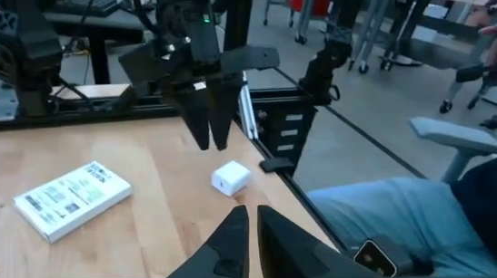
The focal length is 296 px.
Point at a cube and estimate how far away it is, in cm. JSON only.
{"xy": [232, 178], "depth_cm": 41.1}
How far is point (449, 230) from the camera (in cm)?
70.5
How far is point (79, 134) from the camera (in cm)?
49.8
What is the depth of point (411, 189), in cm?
77.5
